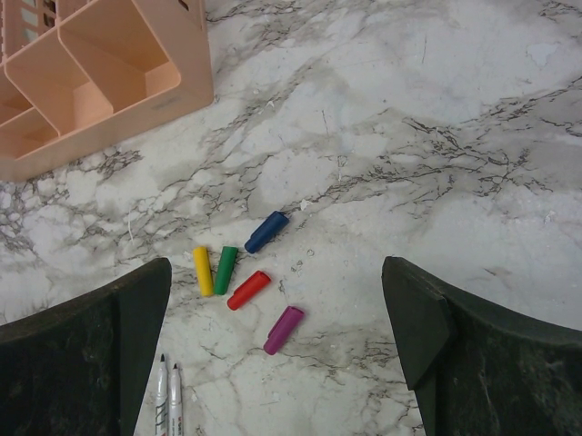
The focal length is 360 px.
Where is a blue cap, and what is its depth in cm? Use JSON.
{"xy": [274, 224], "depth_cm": 27.3}
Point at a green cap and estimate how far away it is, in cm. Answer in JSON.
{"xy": [229, 252], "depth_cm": 29.2}
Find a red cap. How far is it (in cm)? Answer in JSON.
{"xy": [259, 279], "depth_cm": 27.6}
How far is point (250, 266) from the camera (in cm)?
29.1
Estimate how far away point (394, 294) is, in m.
0.13
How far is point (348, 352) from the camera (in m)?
0.25
